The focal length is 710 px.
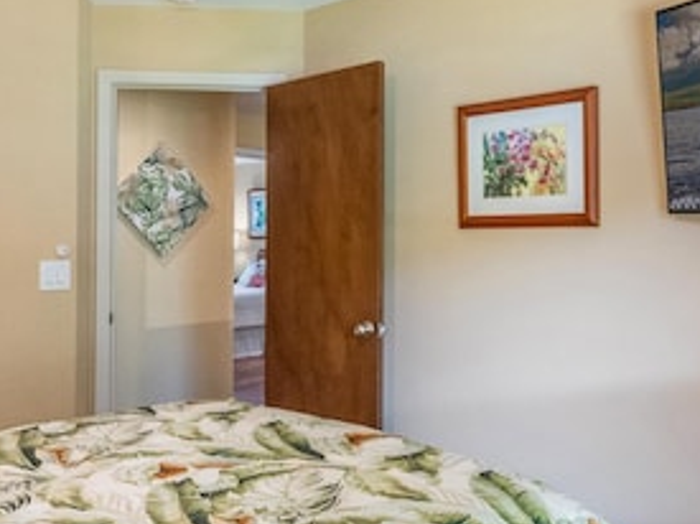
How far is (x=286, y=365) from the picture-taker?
332 centimetres

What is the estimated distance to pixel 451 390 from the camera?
9.59 feet

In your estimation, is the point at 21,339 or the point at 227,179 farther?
the point at 227,179

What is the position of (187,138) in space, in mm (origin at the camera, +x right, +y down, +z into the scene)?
(-991, -757, 4545)

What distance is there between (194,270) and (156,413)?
2.43m

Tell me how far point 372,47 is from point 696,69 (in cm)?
153

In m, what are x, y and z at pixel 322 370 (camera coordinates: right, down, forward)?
(-0.11, 0.48, 3.17)

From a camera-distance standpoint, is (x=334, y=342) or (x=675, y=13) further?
(x=334, y=342)

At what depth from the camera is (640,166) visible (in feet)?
7.78

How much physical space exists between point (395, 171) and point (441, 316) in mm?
683

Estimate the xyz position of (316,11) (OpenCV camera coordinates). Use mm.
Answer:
(-144, -1187, 3459)

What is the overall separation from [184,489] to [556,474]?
159 centimetres

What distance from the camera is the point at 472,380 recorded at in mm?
2853

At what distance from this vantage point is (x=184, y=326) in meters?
4.40

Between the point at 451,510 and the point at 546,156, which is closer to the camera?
the point at 451,510

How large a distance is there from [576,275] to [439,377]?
0.76 m

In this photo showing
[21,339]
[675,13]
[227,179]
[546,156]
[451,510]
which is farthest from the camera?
[227,179]

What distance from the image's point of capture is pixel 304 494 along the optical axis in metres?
1.46

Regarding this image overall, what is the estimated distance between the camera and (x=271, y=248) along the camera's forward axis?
3.43 metres

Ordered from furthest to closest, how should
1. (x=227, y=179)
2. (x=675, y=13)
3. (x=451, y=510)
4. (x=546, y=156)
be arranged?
(x=227, y=179)
(x=546, y=156)
(x=675, y=13)
(x=451, y=510)

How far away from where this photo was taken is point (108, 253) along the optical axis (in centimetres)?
341

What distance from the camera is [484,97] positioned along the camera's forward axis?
2821 millimetres

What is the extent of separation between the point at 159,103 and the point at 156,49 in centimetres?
100
